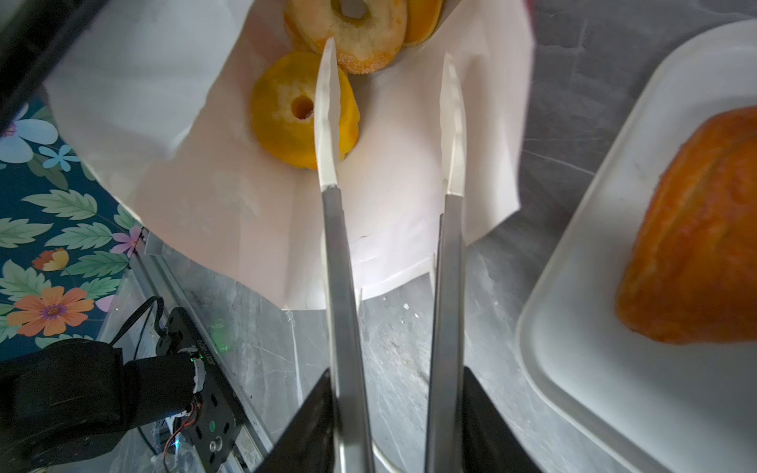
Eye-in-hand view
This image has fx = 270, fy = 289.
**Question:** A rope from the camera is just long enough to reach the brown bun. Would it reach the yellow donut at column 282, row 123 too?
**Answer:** no

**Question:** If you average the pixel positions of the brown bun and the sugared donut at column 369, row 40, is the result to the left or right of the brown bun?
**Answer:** left

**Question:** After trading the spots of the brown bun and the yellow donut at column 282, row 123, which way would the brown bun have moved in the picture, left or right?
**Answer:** left

